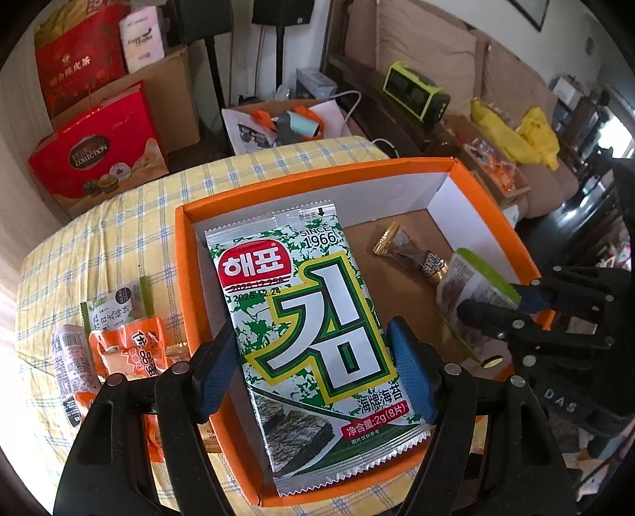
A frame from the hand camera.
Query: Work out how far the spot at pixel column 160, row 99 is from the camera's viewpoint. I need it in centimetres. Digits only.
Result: 39.5
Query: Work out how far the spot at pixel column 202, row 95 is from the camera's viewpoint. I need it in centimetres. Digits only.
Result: 68.1
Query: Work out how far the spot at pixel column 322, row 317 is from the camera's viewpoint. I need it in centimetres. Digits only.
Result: 11.0
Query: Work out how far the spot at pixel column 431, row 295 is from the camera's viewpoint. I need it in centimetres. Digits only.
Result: 20.7
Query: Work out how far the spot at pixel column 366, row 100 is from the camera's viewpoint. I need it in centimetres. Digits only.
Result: 57.0
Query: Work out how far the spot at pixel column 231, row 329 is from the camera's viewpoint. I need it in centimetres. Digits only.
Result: 10.1
